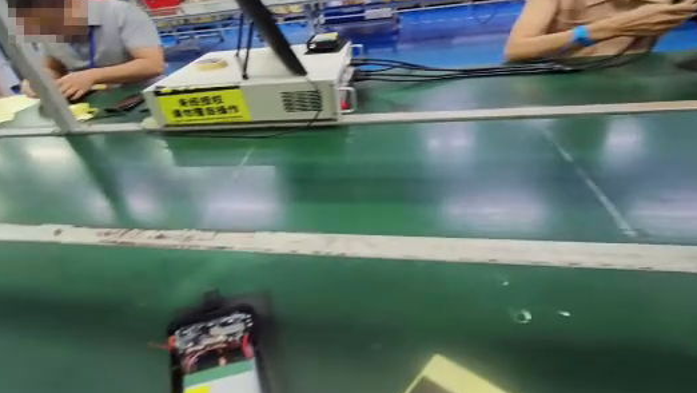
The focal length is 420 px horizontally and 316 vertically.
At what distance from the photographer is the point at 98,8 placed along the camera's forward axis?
1245mm

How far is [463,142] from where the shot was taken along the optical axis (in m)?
5.776

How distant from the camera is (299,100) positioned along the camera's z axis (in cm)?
83.1

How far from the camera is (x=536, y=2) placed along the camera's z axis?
1191 mm

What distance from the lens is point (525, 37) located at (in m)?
1.219

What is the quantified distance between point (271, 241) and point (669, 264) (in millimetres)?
417

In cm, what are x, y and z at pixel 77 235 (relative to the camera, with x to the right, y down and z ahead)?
(-39.8, 8.0, 56.6)

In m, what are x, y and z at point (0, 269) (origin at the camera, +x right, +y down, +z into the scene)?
(-0.455, 0.131, 0.494)

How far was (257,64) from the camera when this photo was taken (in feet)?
2.850

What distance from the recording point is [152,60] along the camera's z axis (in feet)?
4.545

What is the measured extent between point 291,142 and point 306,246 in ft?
1.573

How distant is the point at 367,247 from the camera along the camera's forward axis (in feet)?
1.731

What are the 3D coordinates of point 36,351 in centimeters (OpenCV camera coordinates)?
(-29.9, 19.9, 38.1)

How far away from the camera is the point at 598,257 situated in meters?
0.513

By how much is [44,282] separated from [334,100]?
0.630 meters
